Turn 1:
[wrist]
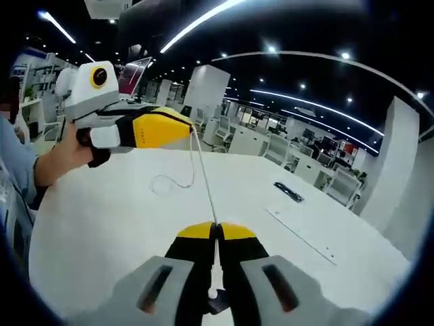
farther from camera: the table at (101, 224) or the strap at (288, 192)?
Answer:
strap
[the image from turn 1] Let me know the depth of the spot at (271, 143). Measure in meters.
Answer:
2.360
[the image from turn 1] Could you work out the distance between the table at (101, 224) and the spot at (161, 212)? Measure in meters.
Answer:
0.127
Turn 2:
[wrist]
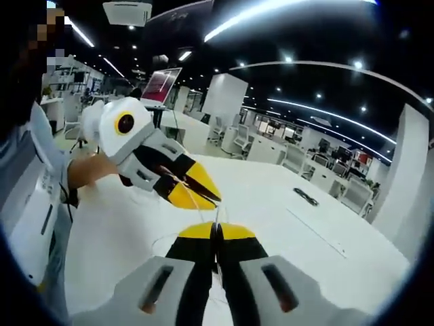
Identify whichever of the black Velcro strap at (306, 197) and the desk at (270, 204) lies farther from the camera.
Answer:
black Velcro strap
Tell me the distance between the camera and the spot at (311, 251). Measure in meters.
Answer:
0.244
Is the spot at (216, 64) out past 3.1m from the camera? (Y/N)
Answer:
Y.
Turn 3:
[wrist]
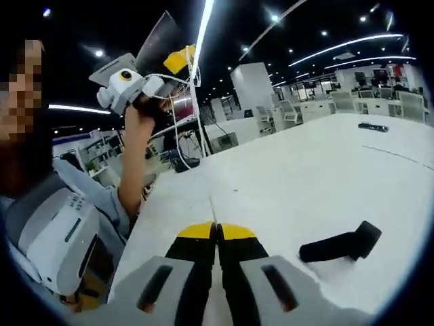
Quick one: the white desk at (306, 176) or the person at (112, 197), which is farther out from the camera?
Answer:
person
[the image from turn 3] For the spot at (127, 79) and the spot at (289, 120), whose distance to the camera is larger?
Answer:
spot at (289, 120)
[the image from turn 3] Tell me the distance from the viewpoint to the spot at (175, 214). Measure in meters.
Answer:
0.250
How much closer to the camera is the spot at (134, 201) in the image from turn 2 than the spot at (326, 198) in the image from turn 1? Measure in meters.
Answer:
0.362
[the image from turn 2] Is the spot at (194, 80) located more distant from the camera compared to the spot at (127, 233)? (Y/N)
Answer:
Y.
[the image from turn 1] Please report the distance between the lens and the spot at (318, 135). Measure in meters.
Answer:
4.285
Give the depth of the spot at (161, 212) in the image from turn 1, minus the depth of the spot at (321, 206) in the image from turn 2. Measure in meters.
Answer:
-0.248
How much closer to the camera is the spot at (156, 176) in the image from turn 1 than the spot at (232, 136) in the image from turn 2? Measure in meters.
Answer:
3.326
